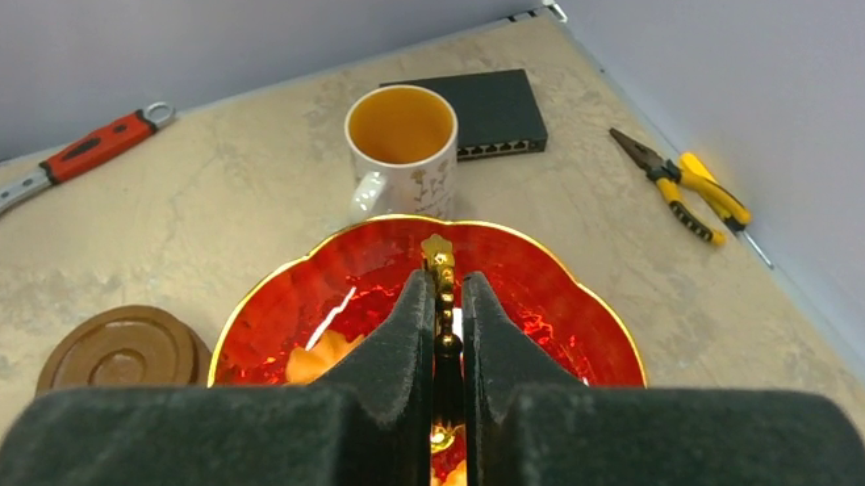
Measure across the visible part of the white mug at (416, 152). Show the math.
True size ≈ 7.7 cm
Endpoints: (353, 154), (455, 151)
Apparent size = √((455 - 353)² + (154 - 151)²) = 102 px
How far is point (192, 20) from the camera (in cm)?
58.3
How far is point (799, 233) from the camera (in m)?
0.508
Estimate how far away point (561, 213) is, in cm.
54.6
